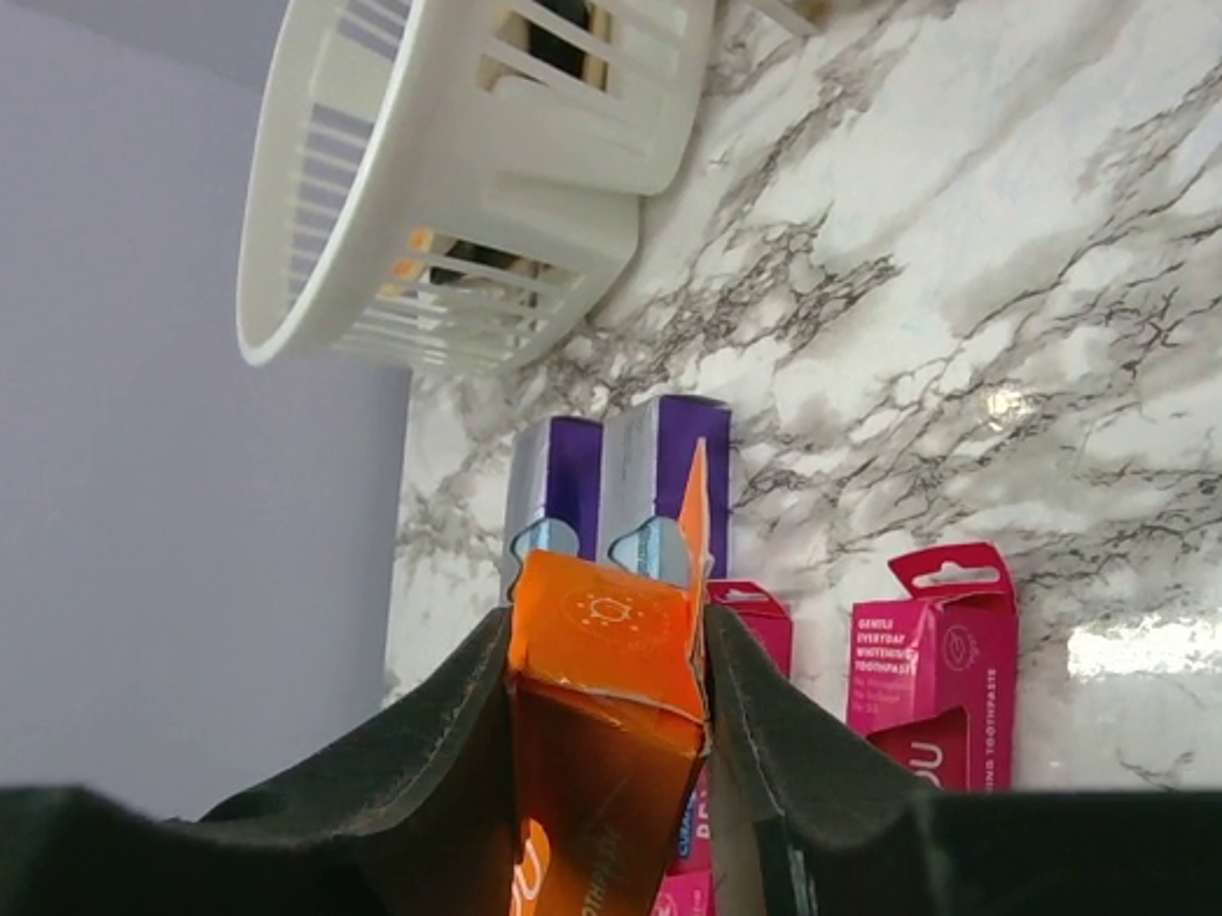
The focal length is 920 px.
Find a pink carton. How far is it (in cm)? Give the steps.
Pixel: (935, 653)
Endpoints: (851, 660), (1015, 668)
Span in the image = sqrt((1015 - 851)^2 + (668 - 660)^2) = 164 px
Real span: about 4.9 cm
Distance = focal length * real span / span in the image = 920 * 4.9 / 164 = 27.5 cm
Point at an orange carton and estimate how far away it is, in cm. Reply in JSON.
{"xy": [603, 657], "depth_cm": 12.5}
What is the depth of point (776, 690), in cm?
10.6
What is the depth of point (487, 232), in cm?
45.7
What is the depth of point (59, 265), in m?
0.709
